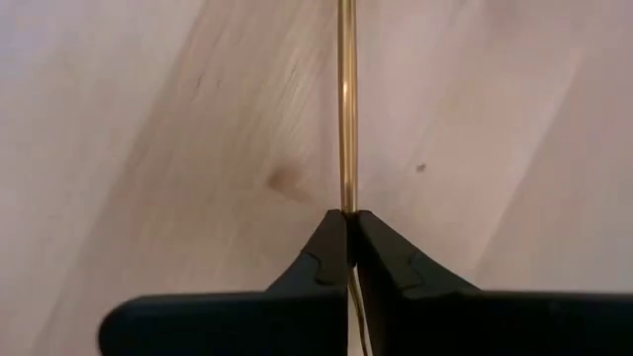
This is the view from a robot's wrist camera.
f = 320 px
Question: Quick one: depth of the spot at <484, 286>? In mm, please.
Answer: Approximately 135 mm.

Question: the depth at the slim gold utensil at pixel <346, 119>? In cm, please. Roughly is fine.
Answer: It's about 12 cm away.

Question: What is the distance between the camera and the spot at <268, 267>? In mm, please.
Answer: 121 mm or so.

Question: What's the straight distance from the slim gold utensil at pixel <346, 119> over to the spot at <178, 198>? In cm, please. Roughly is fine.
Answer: It comes to 7 cm.

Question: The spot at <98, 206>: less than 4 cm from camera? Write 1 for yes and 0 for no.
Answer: 0

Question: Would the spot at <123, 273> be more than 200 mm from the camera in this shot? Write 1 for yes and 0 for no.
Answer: 0

